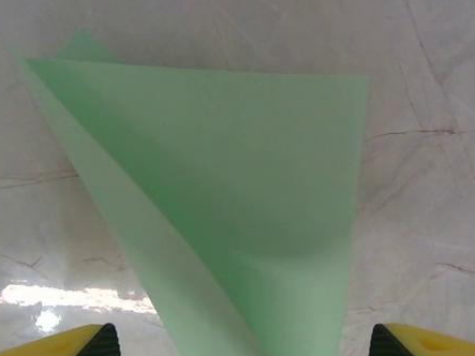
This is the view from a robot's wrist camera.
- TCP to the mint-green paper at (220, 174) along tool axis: 4.0 centimeters
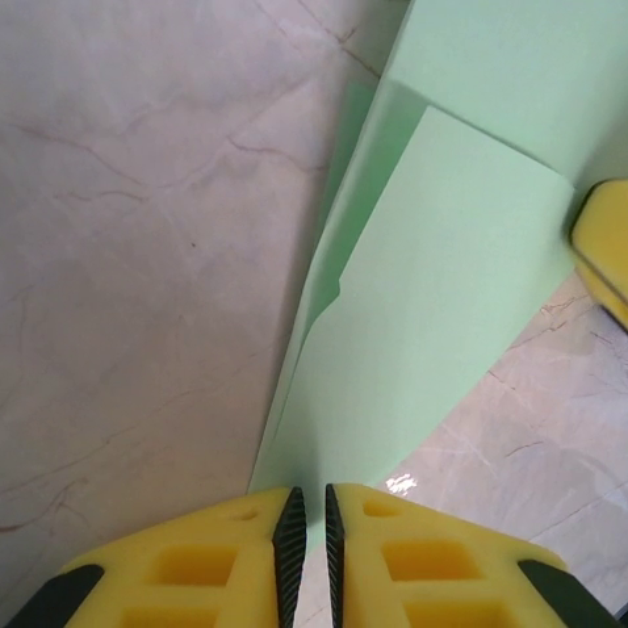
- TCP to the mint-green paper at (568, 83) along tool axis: 4.8 centimeters
